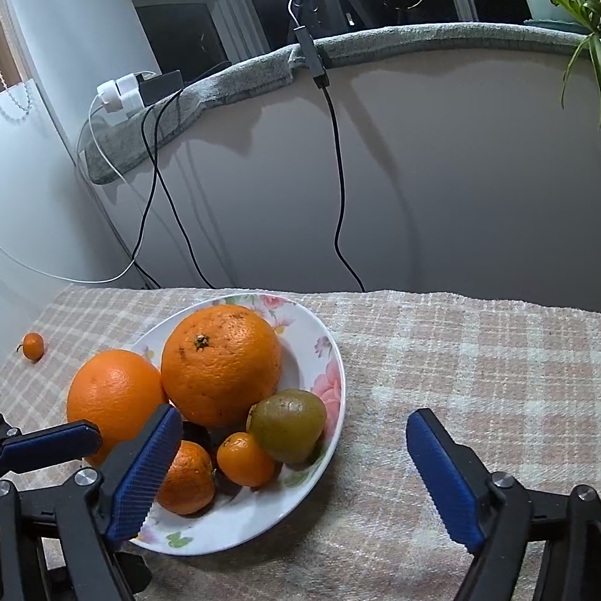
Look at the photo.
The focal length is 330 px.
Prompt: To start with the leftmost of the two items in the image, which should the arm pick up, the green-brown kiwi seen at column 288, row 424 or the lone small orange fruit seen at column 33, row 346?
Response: the lone small orange fruit

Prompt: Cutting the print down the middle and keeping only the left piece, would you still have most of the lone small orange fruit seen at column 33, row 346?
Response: yes

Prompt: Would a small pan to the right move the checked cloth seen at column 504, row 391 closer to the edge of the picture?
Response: no

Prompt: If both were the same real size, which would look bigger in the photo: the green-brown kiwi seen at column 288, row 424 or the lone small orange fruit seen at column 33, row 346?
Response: the green-brown kiwi

